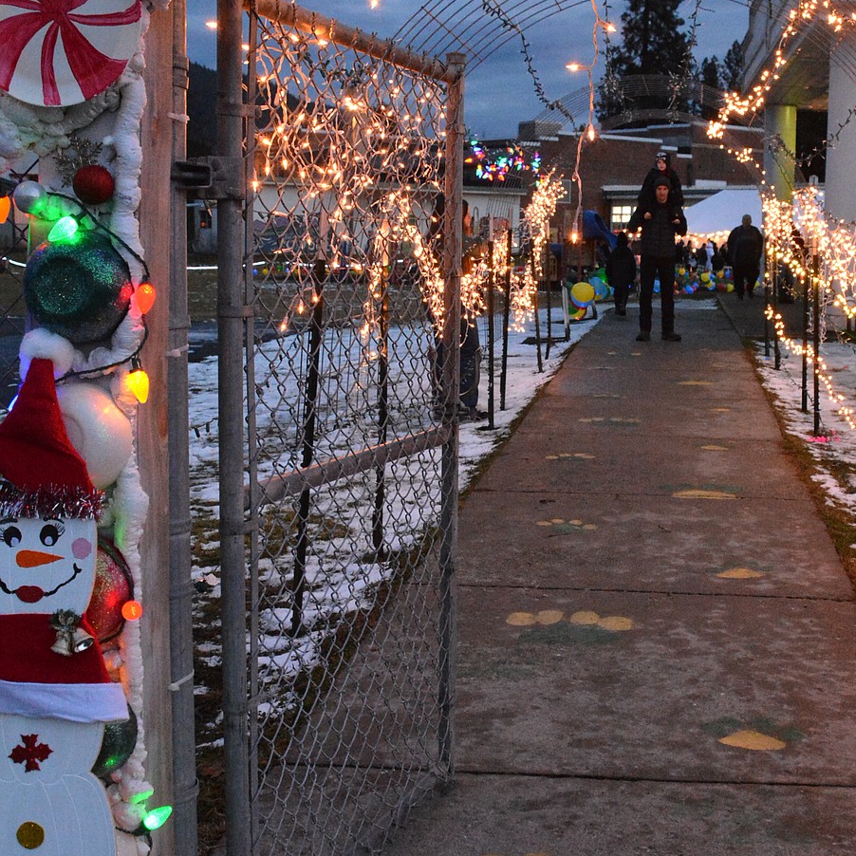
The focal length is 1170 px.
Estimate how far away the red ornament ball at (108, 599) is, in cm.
210.4
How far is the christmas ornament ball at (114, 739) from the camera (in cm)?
210.7
